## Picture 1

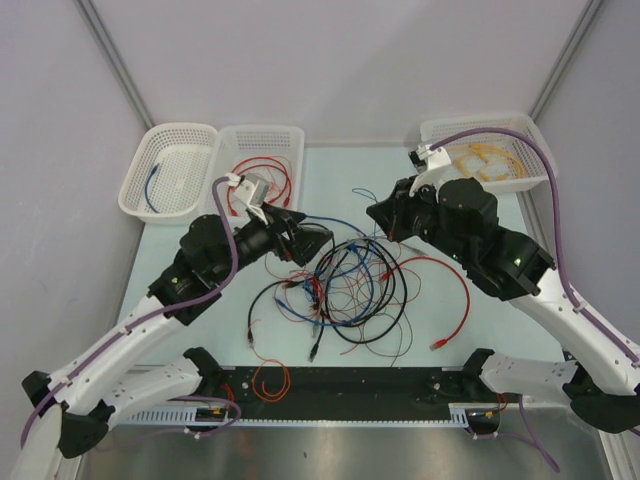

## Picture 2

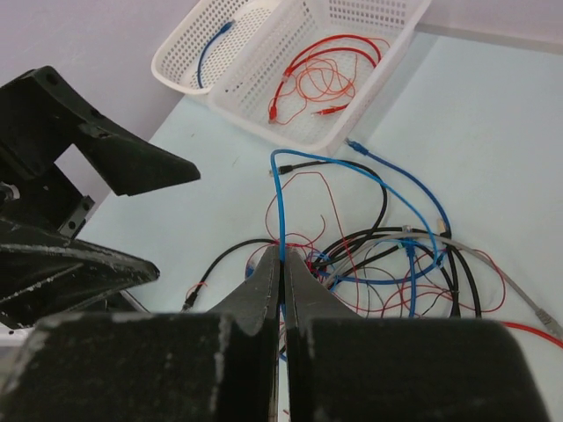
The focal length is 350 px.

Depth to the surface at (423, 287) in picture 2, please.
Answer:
roughly 464 millimetres
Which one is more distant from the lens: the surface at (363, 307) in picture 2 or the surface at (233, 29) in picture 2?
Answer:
the surface at (233, 29) in picture 2
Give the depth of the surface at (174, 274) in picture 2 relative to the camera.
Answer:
roughly 611 millimetres
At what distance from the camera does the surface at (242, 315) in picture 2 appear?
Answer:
roughly 74 millimetres
